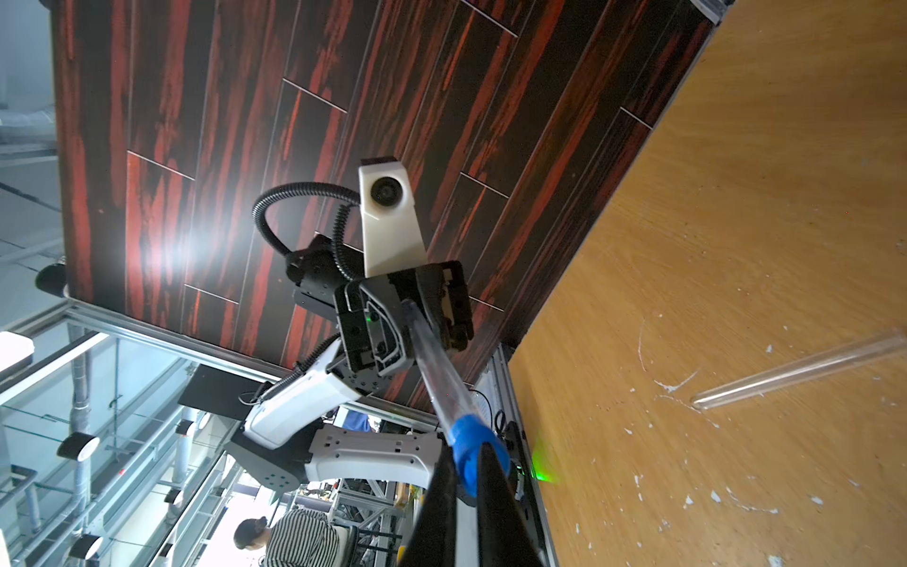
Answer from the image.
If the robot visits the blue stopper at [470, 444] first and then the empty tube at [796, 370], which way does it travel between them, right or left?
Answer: right
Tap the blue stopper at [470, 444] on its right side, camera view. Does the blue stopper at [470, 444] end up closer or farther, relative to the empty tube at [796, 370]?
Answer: farther
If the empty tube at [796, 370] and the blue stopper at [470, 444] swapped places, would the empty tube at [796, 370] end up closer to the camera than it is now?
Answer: yes
